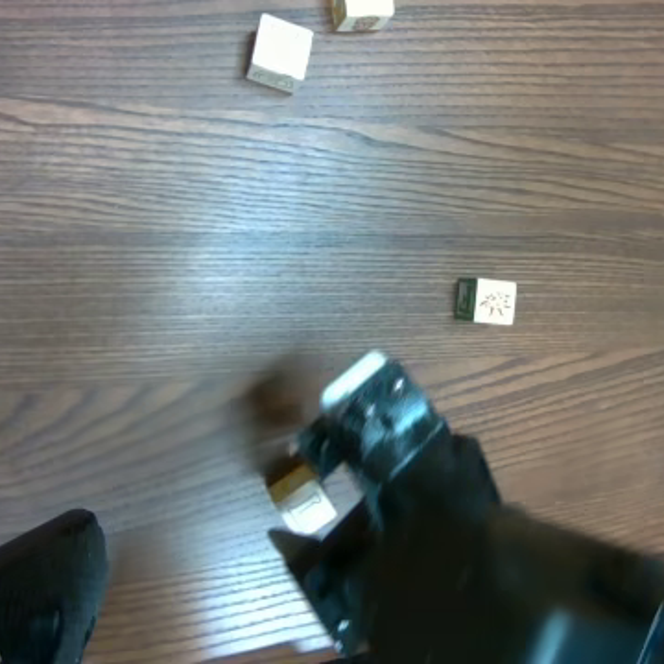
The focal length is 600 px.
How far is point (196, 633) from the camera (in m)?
0.382
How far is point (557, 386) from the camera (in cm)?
46.9
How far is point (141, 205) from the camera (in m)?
0.348
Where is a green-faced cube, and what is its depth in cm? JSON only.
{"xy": [487, 296], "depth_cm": 40.4}
